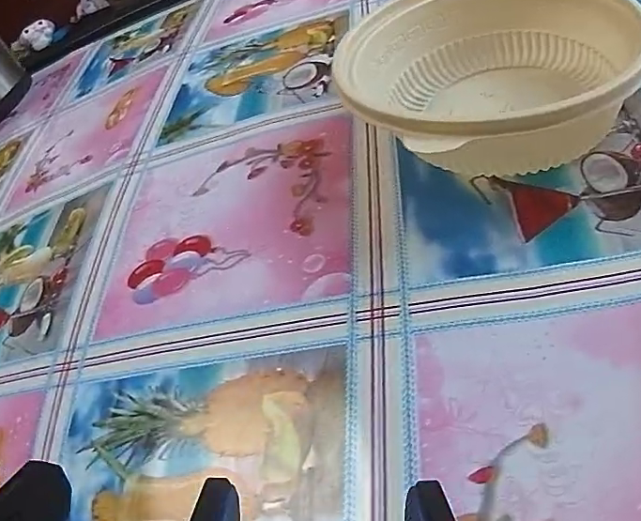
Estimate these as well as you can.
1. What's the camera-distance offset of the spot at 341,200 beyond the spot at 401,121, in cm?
Approximately 5.4 cm
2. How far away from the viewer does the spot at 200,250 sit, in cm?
Approximately 27.1 cm
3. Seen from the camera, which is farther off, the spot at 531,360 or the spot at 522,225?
The spot at 522,225
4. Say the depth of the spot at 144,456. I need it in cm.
Approximately 20.7 cm
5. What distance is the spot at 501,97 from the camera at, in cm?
Approximately 27.3 cm
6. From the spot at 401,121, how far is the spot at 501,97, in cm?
Approximately 9.5 cm
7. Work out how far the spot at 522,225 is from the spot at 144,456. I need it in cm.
Approximately 17.2 cm
